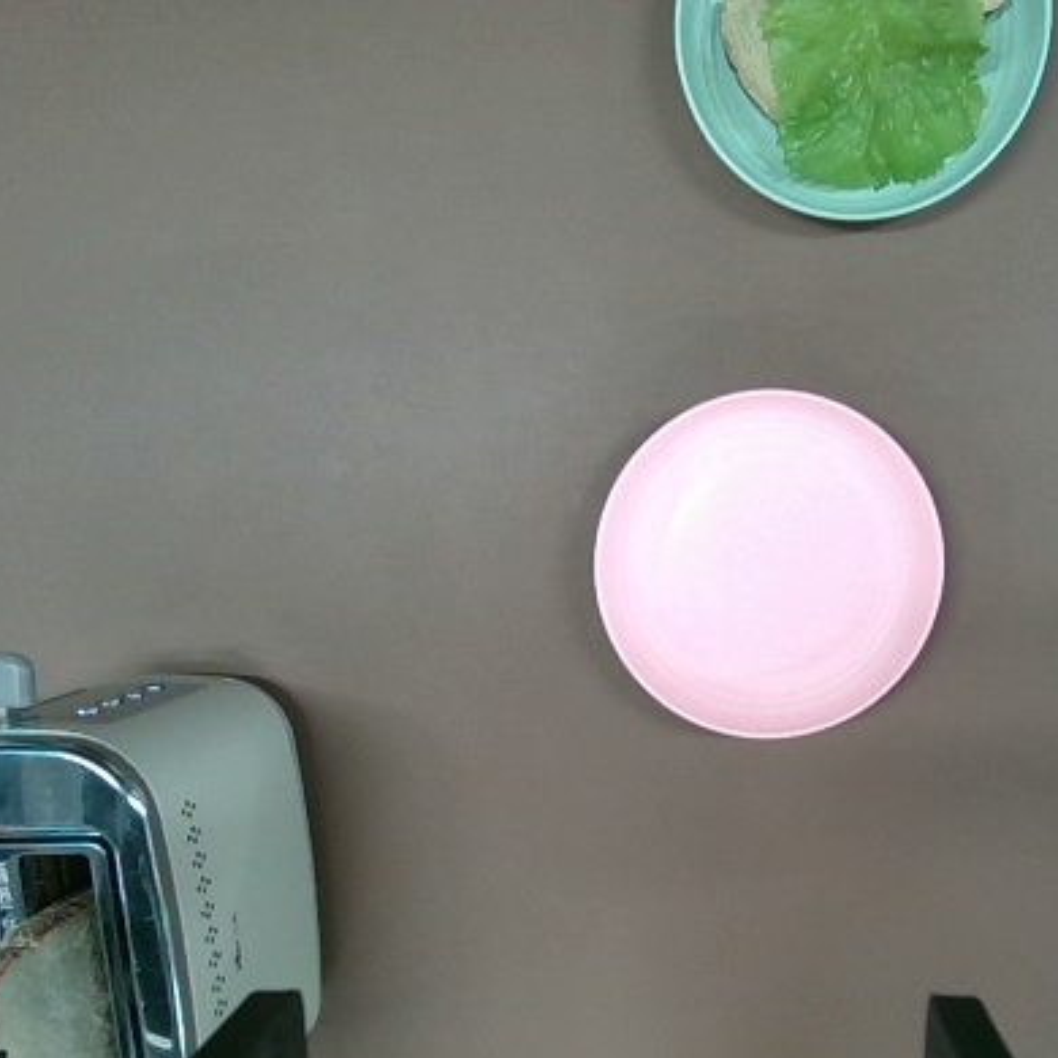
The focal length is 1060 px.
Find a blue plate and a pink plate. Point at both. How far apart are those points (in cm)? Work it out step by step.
Blue plate: at (736, 128), depth ≈ 58.5 cm
Pink plate: at (771, 541), depth ≈ 62.0 cm
Gap across the image ≈ 22.8 cm
Depth gap = 62.0 − 58.5 = 3.5 cm
Straight-line distance = √(gap across the image² + depth gap²) = √(22.8² + 3.5²) = 23.1 cm
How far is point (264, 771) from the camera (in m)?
0.599
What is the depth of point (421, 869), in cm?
66.1
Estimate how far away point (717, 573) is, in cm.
62.3
